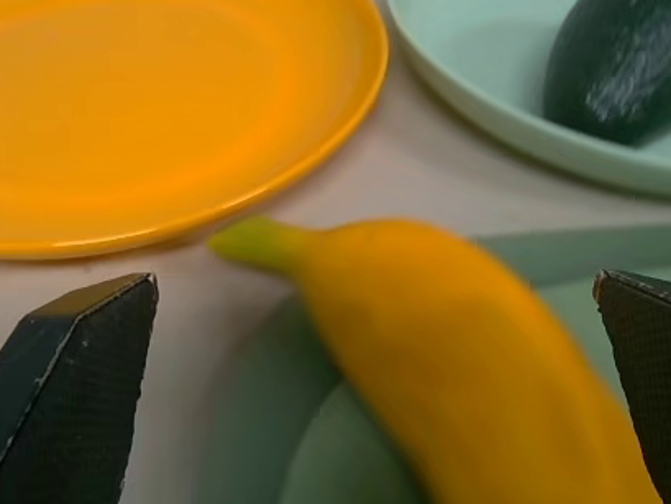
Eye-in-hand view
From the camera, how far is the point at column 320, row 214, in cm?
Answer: 18.8 cm.
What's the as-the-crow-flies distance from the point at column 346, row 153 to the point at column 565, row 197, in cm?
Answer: 6.8 cm.
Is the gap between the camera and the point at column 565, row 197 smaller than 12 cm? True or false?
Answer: False.
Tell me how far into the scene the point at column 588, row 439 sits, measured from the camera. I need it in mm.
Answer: 109 mm.
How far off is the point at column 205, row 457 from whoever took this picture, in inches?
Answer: 5.3 in.
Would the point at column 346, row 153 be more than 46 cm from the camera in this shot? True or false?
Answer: False.
